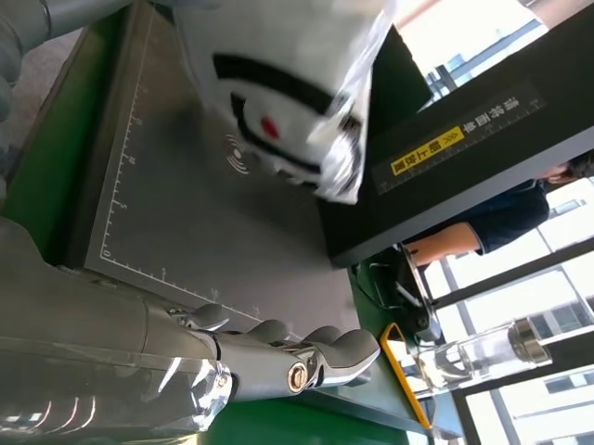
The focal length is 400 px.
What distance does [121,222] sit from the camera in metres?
0.284

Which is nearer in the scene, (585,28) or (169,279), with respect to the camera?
(169,279)

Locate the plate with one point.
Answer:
(187,205)

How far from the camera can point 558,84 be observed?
0.446 m

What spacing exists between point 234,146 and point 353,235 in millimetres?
192

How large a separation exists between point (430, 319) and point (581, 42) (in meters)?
0.445

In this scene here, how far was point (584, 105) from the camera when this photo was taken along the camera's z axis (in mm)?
422

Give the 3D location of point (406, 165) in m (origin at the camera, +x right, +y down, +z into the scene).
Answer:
(0.141, -0.074, 0.527)

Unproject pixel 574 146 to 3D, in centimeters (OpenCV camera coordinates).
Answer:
(28.5, -7.8, 42.6)

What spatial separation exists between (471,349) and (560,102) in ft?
1.357

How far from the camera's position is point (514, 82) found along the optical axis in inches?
18.93

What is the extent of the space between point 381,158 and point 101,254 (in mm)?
403

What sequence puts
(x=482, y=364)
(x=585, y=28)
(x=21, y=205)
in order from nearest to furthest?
(x=21, y=205) → (x=585, y=28) → (x=482, y=364)

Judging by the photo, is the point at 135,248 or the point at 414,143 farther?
the point at 414,143

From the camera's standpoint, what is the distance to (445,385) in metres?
0.682

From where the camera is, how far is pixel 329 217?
1.877ft

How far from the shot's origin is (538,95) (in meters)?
0.455

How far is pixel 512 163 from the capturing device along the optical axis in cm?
44.3

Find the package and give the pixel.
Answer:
(290,83)
